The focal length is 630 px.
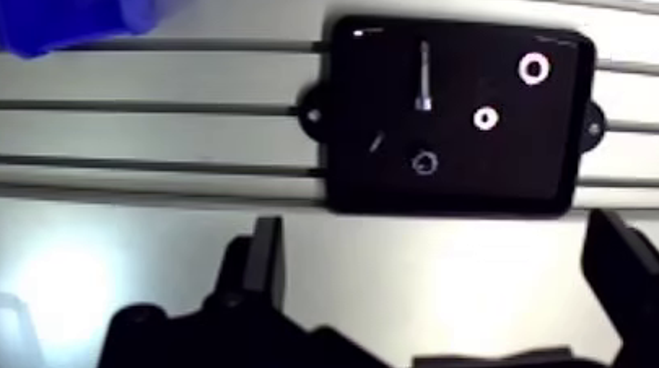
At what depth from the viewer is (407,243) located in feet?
1.66

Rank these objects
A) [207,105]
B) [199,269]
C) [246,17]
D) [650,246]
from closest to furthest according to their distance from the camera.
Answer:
[650,246]
[246,17]
[207,105]
[199,269]

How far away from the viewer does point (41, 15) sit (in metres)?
0.42

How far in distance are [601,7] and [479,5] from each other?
100 millimetres

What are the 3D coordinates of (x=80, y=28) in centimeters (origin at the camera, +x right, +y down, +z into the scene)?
(-18.3, -11.3, 42.3)

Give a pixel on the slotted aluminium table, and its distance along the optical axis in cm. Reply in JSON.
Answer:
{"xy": [210, 145], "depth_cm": 48.7}

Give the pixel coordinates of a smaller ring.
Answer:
(488, 119)

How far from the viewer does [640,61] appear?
1.478 ft

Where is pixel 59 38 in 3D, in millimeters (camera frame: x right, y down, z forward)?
(-198, -105, 419)

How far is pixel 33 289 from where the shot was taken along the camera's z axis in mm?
533

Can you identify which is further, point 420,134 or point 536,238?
point 536,238

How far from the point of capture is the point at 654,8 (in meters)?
0.44

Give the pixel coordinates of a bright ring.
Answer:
(532, 70)

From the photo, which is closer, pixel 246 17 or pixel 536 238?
pixel 246 17

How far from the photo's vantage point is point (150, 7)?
42.6cm

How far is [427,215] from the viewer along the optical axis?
1.606 ft

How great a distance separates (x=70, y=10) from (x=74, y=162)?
5.11 inches

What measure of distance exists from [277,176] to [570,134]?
0.775 feet

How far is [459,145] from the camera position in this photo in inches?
18.70

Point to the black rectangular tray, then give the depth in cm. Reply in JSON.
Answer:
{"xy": [542, 170], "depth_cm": 48.4}

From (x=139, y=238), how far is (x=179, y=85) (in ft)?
0.45
